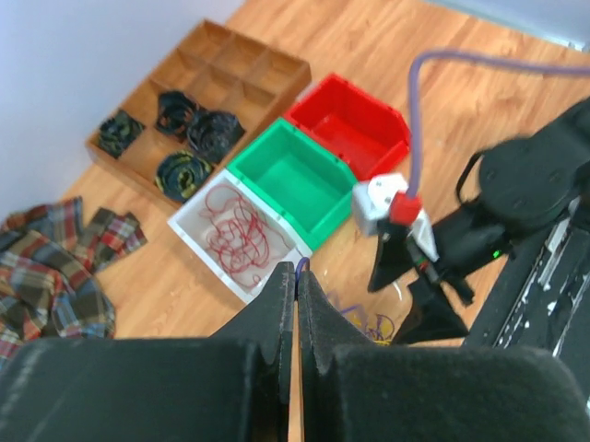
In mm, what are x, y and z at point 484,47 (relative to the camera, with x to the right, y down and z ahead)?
(351, -322, 732)

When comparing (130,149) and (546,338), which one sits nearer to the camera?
(546,338)

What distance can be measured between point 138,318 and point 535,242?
0.61m

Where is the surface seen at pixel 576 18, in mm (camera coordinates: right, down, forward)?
(527, -379, 736)

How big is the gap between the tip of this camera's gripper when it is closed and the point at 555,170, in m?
0.20

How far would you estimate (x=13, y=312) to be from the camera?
616 millimetres

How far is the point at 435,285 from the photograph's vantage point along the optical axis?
1.059 ft

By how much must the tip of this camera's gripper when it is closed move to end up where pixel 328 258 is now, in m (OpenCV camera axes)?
(0.051, 0.037, 0.463)

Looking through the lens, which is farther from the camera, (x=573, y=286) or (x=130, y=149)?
(x=130, y=149)

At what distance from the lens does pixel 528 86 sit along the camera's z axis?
68.3 centimetres

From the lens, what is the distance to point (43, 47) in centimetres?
58.8

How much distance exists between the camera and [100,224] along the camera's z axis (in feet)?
2.24

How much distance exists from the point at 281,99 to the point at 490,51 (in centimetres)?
39.7

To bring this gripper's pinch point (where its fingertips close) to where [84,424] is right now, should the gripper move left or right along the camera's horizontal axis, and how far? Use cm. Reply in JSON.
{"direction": "left", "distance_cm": 1.7}

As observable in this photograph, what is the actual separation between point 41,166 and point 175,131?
0.23 metres

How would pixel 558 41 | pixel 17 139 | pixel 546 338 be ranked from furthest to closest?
1. pixel 558 41
2. pixel 17 139
3. pixel 546 338

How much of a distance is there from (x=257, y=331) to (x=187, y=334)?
1.814 feet

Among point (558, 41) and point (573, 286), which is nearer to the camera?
point (573, 286)

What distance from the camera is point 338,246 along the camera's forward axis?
0.62 meters

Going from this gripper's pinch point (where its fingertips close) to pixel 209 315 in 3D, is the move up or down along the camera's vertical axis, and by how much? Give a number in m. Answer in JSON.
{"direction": "down", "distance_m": 0.123}

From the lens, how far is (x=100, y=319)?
1.990ft

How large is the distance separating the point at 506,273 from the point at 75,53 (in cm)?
74.0

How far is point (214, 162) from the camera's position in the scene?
0.65 meters

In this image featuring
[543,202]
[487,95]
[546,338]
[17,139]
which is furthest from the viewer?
[487,95]

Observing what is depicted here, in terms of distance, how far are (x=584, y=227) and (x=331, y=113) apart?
43.3 cm

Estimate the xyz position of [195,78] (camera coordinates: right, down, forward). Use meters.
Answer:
(-0.186, -0.267, 0.747)

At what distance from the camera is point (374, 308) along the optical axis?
570 mm
